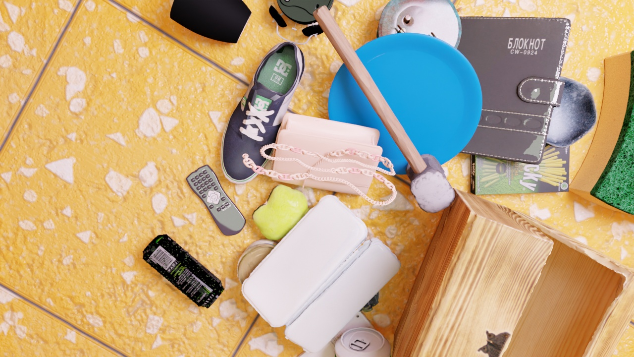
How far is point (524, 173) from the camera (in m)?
0.715
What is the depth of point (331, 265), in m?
0.649
